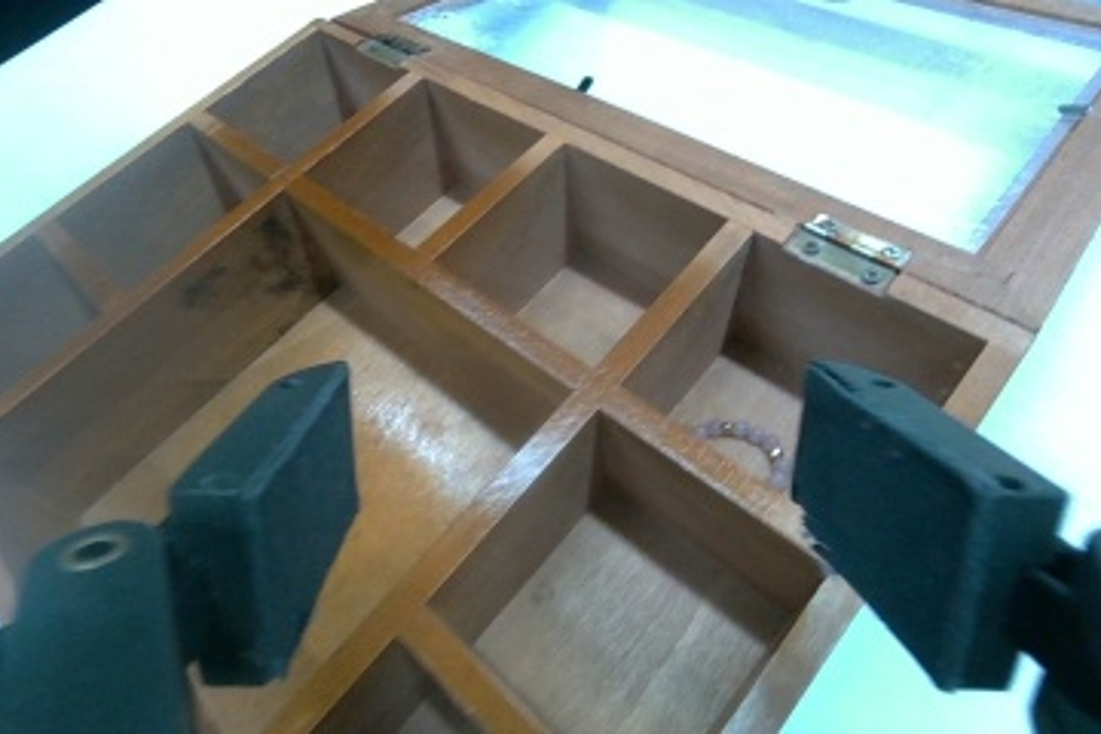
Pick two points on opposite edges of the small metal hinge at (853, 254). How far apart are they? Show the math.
Real size ≈ 2.5 cm
Edges: (796, 230), (897, 273)
Apparent size = √((897 - 796)² + (273 - 230)²) = 110 px
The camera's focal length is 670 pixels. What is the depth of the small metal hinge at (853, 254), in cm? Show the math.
Distance from the camera = focal length × real size / apparent size = 670 × 2.5 / 110 = 15.2 cm
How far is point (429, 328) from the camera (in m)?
0.199
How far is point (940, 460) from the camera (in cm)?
6.8
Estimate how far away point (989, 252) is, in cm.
15.9
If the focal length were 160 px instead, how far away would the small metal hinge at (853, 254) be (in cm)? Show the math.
Distance from the camera = focal length × real size / apparent size = 160 × 2.5 / 110 = 3.6 cm
